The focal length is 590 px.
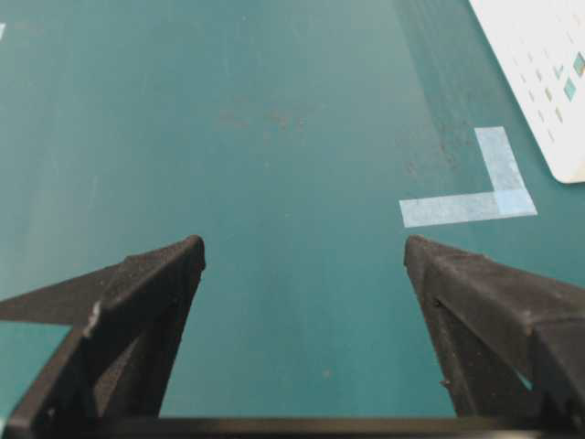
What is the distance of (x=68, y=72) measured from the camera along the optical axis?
0.379 m

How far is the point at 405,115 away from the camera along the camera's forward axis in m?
0.364

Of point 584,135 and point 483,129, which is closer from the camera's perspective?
point 584,135

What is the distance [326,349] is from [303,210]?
80 millimetres

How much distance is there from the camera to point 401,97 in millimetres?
373

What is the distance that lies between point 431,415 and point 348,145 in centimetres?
16.0

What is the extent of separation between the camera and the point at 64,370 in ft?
0.267

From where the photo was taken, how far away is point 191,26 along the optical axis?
1.334ft

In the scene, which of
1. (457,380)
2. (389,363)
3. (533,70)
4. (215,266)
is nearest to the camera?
(457,380)

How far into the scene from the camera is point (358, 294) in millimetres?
295

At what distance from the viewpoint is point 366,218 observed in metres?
0.321

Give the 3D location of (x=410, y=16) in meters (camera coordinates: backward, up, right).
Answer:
(-0.419, 0.150, 0.086)

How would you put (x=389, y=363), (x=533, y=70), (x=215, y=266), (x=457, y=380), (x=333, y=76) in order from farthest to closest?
(x=333, y=76), (x=533, y=70), (x=215, y=266), (x=389, y=363), (x=457, y=380)

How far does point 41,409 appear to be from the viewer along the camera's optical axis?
78mm

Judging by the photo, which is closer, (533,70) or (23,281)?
(23,281)

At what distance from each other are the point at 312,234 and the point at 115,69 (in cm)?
17.6

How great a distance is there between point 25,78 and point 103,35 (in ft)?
0.197

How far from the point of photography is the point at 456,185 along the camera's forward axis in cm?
33.5

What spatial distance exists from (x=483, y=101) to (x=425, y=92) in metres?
0.036

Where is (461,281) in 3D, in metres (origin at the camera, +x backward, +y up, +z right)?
(-0.115, -0.010, 0.033)

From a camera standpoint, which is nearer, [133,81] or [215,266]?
[215,266]

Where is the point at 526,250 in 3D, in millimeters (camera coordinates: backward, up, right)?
(-312, -11, 125)

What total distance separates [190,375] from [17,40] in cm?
26.6
